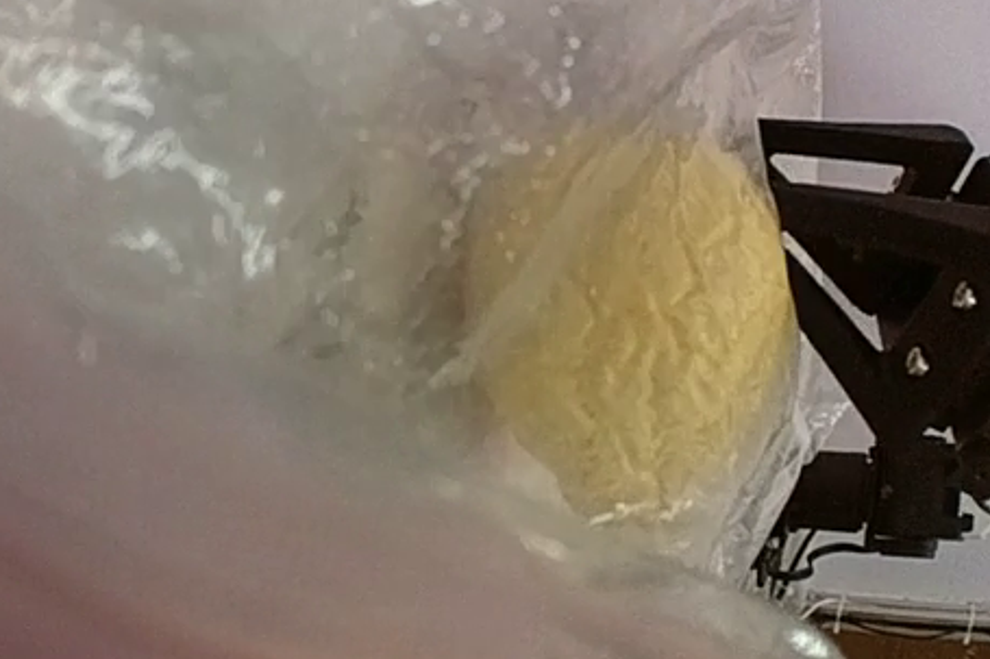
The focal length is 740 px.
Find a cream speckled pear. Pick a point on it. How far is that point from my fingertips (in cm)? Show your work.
Where the fingertips would meet: pixel (436, 633), depth ≈ 9.3 cm
Cream speckled pear: pixel (629, 307), depth ≈ 13.9 cm
Ahead = object depth − fingertip depth = 13.9 − 9.3 = 4.6 cm
Right of the fingertips ≈ 3.8 cm
Down from the fingertips ≈ -4.2 cm
Distance = √(ahead² + right² + down²) = √(4.6² + 3.8² + (-4.2)²) = 7.3 cm
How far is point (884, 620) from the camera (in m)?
0.62
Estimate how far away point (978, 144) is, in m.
0.55
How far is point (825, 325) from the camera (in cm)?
16.4
